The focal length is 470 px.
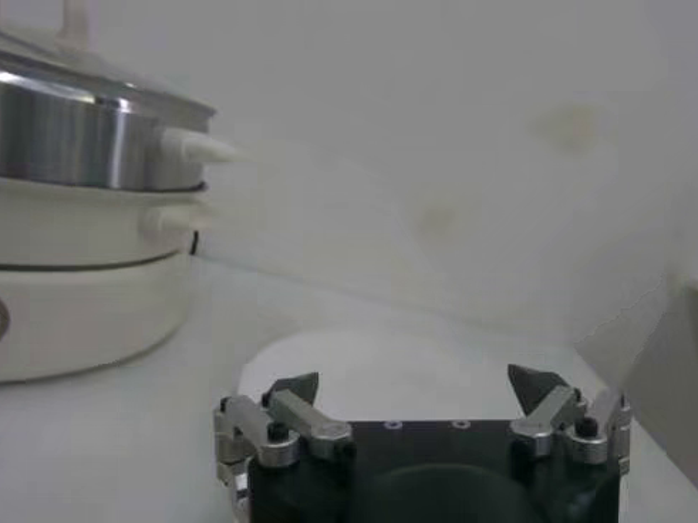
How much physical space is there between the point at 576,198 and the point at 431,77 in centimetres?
28.1

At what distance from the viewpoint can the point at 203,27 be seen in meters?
0.710

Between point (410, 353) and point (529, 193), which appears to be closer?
point (410, 353)

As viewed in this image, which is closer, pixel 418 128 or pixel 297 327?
pixel 297 327

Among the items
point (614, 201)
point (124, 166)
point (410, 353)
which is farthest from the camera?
point (614, 201)

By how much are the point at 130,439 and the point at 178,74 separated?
22.56 inches

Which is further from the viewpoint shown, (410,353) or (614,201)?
(614,201)

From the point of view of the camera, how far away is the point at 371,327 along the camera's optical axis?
620mm

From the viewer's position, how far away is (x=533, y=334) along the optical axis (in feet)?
2.358

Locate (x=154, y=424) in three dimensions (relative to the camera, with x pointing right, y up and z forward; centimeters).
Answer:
(-13.9, -11.7, 34.7)

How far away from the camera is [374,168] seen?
0.707m

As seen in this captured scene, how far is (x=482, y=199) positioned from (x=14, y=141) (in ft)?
1.845

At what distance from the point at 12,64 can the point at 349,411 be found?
331mm

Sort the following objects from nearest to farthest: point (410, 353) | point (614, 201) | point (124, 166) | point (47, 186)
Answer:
point (47, 186) < point (124, 166) < point (410, 353) < point (614, 201)

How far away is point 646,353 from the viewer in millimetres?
702

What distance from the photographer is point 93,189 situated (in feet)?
1.100

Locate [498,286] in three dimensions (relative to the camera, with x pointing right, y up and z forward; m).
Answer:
(0.234, -0.039, 0.713)

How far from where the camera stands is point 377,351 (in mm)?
509

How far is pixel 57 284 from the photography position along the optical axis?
1.138 feet

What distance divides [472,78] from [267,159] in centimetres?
32.5

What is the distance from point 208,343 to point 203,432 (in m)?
0.148

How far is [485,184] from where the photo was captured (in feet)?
2.264

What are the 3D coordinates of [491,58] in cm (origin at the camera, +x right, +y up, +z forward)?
(20.5, 29.1, 66.0)
